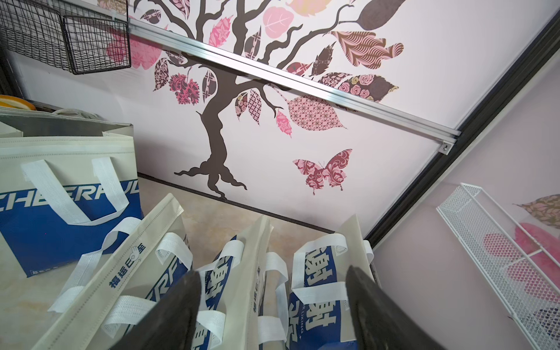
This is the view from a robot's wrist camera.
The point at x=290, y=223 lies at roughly 70 centimetres from the camera.
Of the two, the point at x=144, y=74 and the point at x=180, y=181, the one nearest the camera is the point at x=144, y=74.
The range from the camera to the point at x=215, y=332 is 23 centimetres.
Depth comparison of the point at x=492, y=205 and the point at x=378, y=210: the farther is the point at x=378, y=210.
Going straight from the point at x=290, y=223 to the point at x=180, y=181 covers 42 centimetres.
